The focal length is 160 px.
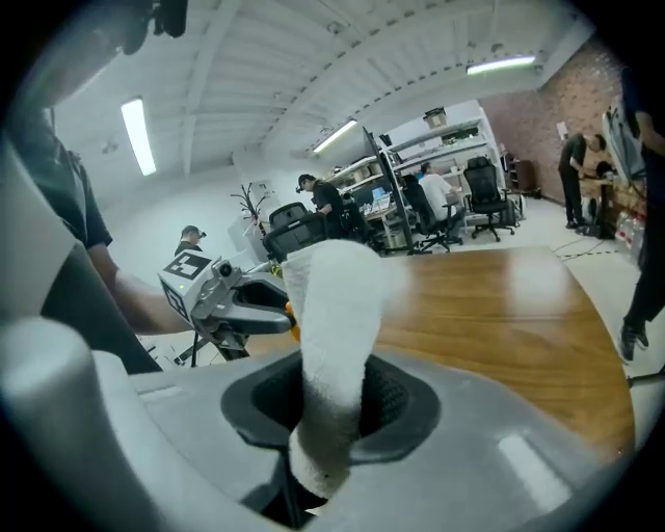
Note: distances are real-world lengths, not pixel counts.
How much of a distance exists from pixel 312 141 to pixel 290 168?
885 mm

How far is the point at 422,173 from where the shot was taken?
6.475ft

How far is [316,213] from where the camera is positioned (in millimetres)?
1151

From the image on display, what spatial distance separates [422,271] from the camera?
1.522 ft

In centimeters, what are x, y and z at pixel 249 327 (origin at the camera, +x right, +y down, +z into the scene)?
(-9.1, 6.7, 15.3)

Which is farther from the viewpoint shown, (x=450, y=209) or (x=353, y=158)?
(x=353, y=158)

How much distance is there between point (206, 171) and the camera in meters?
2.117

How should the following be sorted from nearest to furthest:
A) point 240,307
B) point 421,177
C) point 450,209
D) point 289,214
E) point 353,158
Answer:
point 240,307, point 289,214, point 450,209, point 421,177, point 353,158

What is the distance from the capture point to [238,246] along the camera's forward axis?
7.785 ft

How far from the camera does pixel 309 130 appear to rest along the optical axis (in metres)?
2.667

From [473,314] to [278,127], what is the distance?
3.414m

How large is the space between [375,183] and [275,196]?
199.1 centimetres

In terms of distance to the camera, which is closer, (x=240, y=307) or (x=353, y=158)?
(x=240, y=307)

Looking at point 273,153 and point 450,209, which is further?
point 273,153

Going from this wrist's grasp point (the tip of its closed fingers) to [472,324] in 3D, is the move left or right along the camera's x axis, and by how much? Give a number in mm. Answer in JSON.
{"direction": "right", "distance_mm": 268}

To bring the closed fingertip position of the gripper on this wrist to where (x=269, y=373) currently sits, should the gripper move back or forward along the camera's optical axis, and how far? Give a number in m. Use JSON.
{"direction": "back", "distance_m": 0.042}

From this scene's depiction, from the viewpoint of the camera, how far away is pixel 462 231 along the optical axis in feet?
7.173

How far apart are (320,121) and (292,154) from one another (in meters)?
1.112

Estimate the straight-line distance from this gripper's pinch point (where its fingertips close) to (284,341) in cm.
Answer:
35.9

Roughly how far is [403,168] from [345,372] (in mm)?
3686

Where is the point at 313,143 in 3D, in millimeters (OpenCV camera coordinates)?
(-504, -3025, 3273)

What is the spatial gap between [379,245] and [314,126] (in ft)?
9.189

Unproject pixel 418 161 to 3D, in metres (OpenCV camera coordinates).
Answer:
(1.585, -1.975, 2.417)

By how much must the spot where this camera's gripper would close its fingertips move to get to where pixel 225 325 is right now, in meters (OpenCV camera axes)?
(-0.118, 0.016, 0.049)

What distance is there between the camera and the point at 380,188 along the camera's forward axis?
263.3 centimetres

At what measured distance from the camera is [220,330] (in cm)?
16.2

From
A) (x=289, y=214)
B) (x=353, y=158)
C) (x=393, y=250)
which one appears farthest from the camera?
(x=353, y=158)
